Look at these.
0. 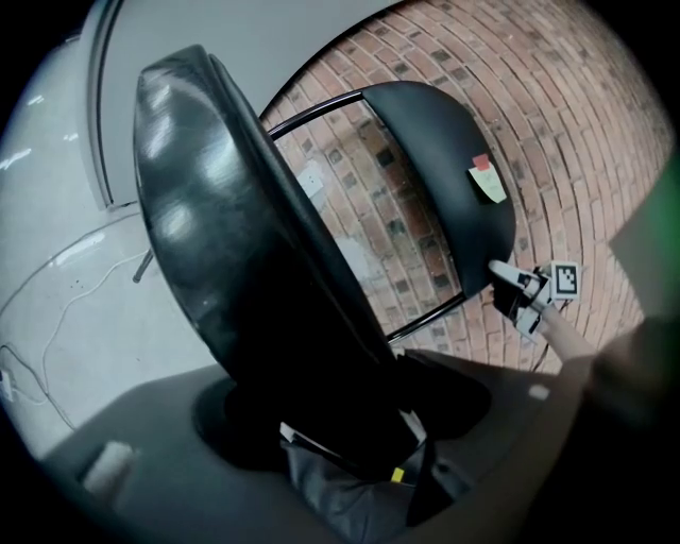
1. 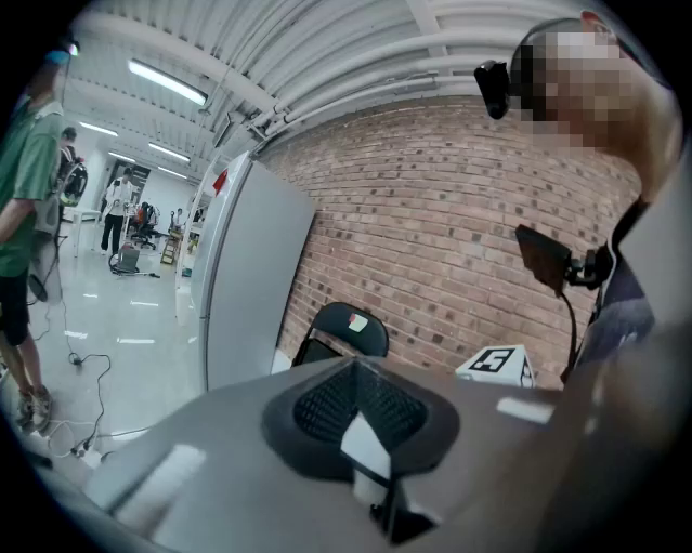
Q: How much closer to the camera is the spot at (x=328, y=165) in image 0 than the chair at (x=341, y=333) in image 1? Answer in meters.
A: 0.394 m.
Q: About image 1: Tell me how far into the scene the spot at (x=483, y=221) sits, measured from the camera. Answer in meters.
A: About 0.565 m.
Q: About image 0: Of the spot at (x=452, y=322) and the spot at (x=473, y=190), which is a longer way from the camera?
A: The spot at (x=452, y=322).
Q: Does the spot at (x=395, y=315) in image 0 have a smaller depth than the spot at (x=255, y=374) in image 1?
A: Yes.
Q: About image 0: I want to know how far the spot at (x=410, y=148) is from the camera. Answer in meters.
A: About 0.223 m.
